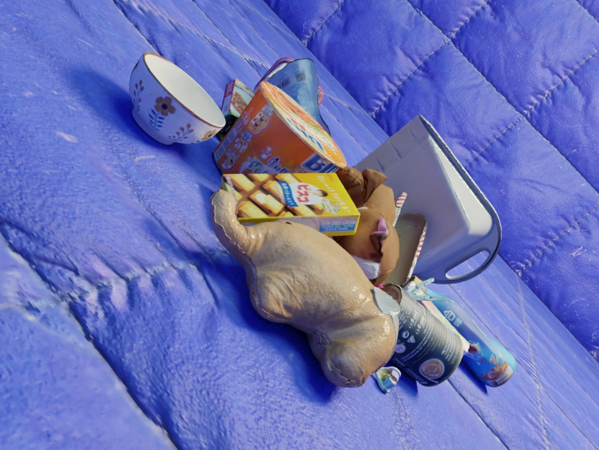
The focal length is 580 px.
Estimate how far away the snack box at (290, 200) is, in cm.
64.6
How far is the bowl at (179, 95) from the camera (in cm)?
64.5
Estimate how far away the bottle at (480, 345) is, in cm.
91.1
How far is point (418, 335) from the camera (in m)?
0.651
